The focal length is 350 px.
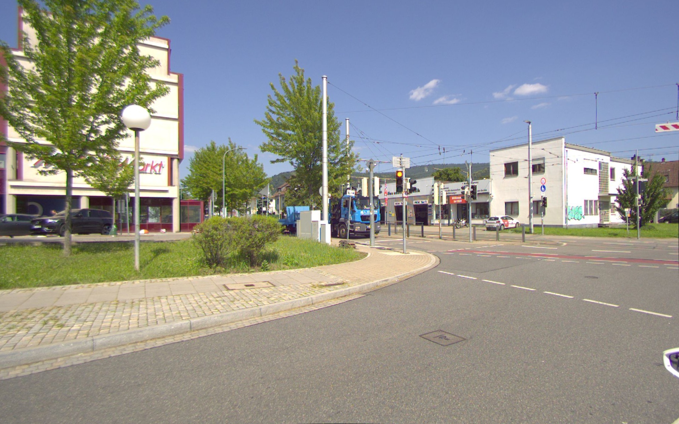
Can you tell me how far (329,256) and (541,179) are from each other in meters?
26.5

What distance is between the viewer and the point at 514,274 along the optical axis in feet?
28.8

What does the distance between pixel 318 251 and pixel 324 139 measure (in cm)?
1049

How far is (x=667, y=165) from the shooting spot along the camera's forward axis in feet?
257

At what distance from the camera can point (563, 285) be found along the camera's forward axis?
7420mm

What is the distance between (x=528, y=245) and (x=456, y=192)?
2938cm

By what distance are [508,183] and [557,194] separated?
5.42 m

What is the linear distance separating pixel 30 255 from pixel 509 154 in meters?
41.1

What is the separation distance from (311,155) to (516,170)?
26.2 metres

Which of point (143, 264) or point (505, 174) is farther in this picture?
point (505, 174)

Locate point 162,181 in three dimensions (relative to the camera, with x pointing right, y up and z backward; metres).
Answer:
(-17.80, 3.20, -34.58)

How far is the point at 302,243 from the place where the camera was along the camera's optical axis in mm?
11906

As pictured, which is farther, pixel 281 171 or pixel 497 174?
pixel 497 174

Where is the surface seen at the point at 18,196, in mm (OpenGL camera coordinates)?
(-30798, 1662, -33145)

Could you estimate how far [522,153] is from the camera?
37.8 meters

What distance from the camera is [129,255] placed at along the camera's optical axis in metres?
8.77

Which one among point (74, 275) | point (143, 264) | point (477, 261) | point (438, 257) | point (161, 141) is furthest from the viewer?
point (161, 141)

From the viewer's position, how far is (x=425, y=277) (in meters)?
8.19

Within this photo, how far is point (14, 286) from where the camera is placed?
619cm

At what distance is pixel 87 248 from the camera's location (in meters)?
9.24

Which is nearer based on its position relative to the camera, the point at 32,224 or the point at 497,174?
the point at 32,224

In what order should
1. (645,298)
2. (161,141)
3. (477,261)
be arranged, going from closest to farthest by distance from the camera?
(645,298)
(477,261)
(161,141)

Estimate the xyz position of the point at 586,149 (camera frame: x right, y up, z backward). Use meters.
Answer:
(26.43, 6.70, -37.64)
